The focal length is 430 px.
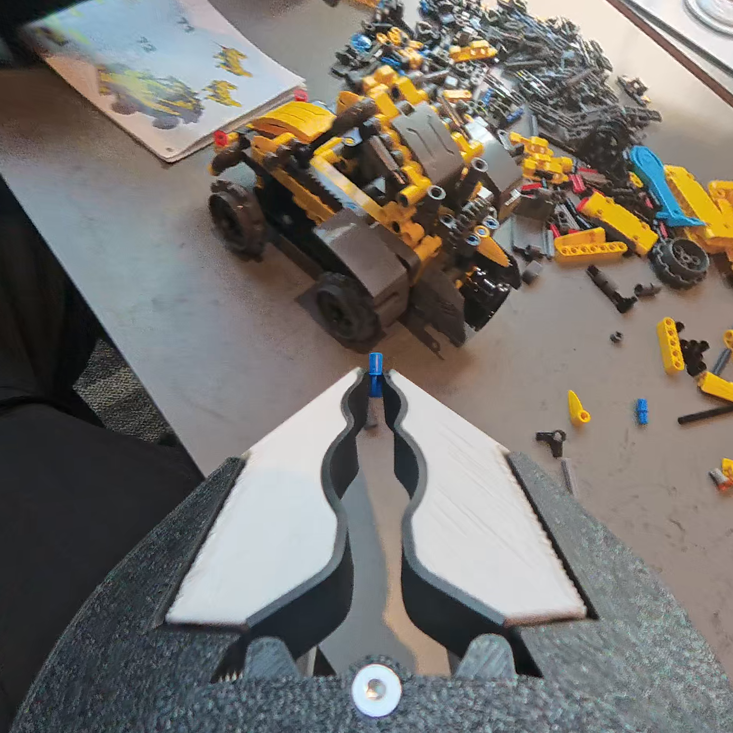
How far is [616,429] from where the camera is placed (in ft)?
0.81

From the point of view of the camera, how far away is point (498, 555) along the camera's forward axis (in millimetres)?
69

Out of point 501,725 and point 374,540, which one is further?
point 374,540

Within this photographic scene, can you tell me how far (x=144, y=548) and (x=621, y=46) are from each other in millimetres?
590

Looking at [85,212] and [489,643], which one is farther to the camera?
[85,212]

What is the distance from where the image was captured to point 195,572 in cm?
6.7

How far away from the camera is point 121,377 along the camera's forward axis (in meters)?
0.93

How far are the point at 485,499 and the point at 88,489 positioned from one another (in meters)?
0.30

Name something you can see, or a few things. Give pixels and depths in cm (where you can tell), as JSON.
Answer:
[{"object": "open instruction booklet", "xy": [164, 70], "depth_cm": 32.9}, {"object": "small blue pin", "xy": [374, 374]}, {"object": "small black connector", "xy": [551, 439], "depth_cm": 23.3}, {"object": "grey table", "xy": [180, 262], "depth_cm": 25.8}, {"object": "loose blue pin", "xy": [641, 411], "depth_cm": 25.2}]

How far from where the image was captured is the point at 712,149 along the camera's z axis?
1.316ft

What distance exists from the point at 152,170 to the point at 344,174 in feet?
0.43

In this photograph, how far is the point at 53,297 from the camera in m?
0.41

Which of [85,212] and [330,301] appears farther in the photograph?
[85,212]

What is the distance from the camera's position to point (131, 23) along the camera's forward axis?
0.34m

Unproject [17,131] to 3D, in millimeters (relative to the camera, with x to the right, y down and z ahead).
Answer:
(-209, -137, 284)

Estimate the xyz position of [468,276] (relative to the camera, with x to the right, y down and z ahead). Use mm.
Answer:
(54, -44, 230)

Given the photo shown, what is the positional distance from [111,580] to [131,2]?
16.55 inches

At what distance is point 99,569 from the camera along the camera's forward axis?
0.26 m
